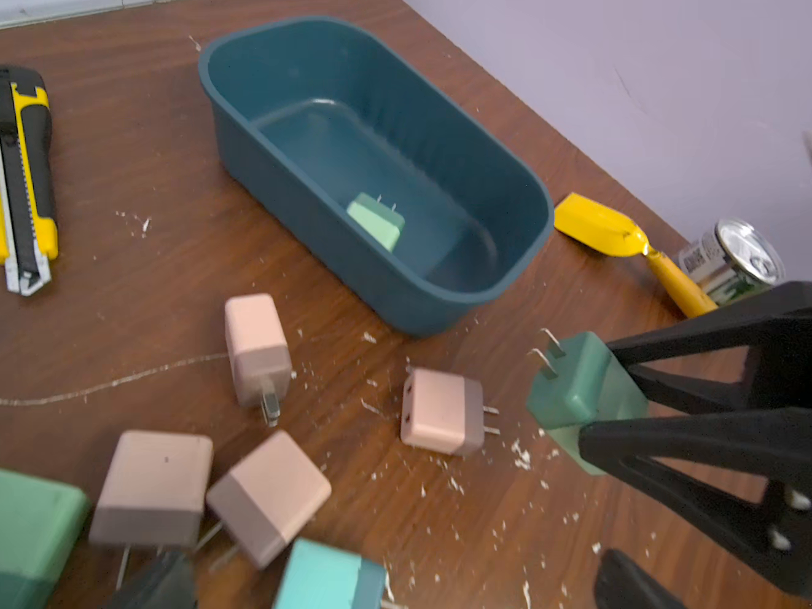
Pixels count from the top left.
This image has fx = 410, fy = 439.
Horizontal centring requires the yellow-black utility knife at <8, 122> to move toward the right.
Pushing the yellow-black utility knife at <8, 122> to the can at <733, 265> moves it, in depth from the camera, farther
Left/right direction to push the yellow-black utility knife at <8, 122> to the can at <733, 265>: right.
